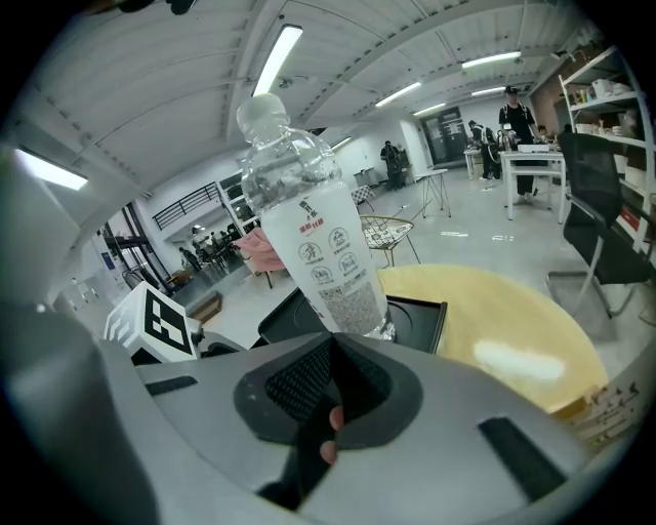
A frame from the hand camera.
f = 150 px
I'm trying to figure out if the spot at pixel (371, 228) or the spot at pixel (432, 214) is closer to the camera. Which?
the spot at pixel (371, 228)

Estimate the distance between the camera and the spot at pixel (407, 196). (Unit: m)
~3.70 m

Depth check: which is nearer the camera, the spot at pixel (246, 279) or the spot at pixel (429, 206)?
the spot at pixel (429, 206)

Quick one: depth of the spot at pixel (198, 176), in m?
~5.25 m

What's the distance from my viewpoint to the spot at pixel (334, 115), in m?
~3.48 m

